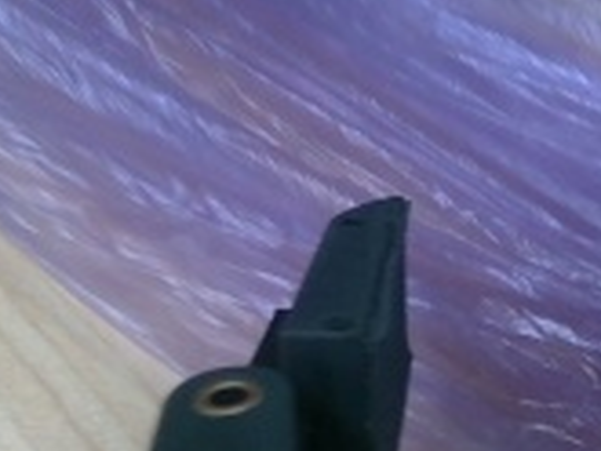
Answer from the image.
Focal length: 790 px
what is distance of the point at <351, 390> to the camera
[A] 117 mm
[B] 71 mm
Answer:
B
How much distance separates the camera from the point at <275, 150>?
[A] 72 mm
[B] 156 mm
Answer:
B
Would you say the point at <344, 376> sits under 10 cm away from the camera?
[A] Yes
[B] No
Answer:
A
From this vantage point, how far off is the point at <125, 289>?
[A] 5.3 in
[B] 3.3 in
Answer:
A
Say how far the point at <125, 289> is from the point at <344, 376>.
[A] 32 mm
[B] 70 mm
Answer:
B
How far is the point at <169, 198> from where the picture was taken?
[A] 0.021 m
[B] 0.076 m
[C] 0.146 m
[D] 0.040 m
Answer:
C
